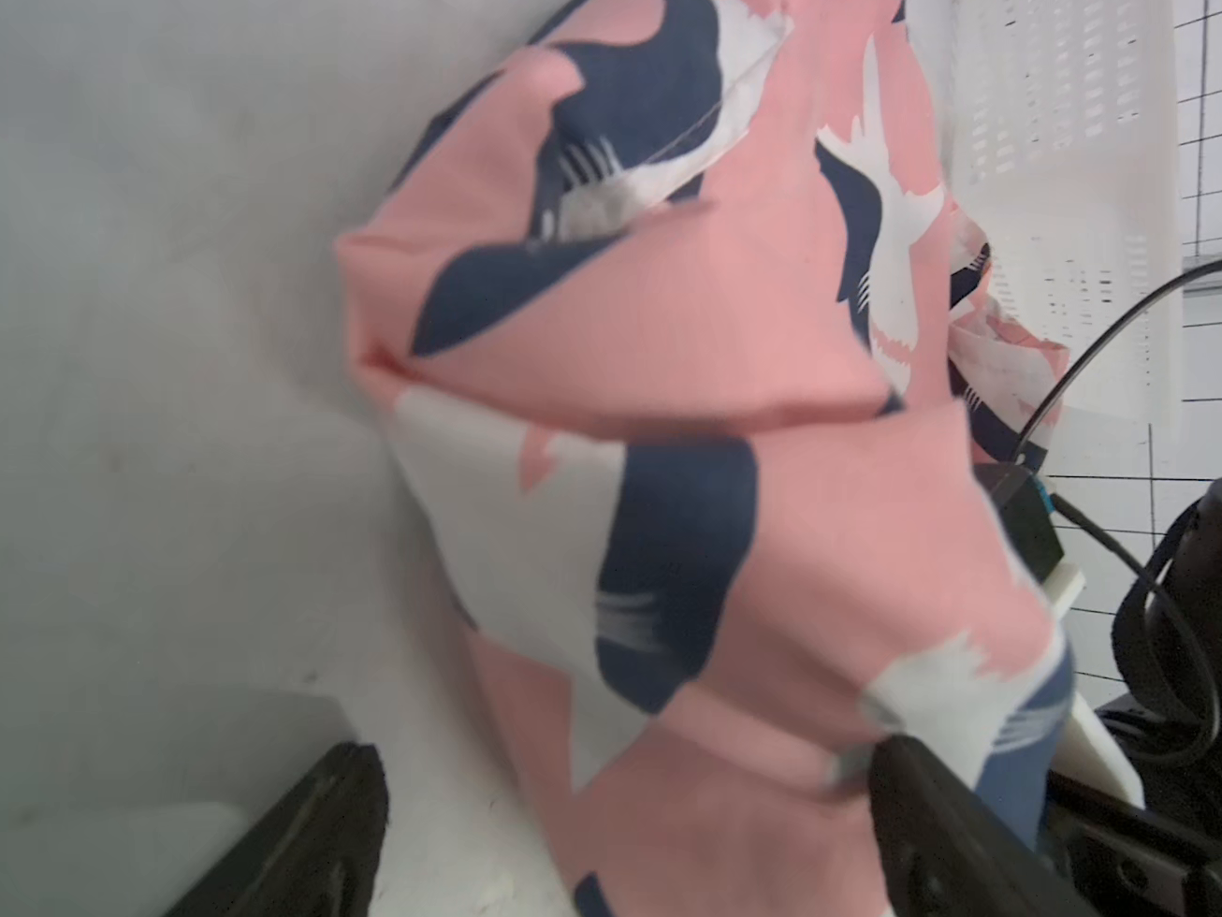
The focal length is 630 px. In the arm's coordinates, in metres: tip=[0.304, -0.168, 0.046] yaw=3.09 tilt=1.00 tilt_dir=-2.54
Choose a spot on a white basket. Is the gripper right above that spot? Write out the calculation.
White basket: at (1060, 5)
Where the gripper would land: (581, 755)
Gap right in the picture ≈ 0.341 m
Gap up in the picture ≈ 0.270 m
Picture right, in the arm's axes = (cos(yaw), sin(yaw)) = (cos(3.09), sin(3.09)) = (-0.999, 0.052)
Picture up, in the arm's axes = (-sin(yaw), cos(yaw)) = (-0.052, -0.999)
Move = gap right · picture right + gap up · picture up = 0.341 · (-0.999, 0.052) + 0.270 · (-0.052, -0.999) = (-0.355, -0.252) m
New position = tip + move = (0.304, -0.168) + (-0.355, -0.252) = (-0.051, -0.420) m
Distance to move = √((-0.355)² + (-0.252)²) = 0.435 m
Lined up (within 0.02 m)? 0.435 ≥ 0.02, so no
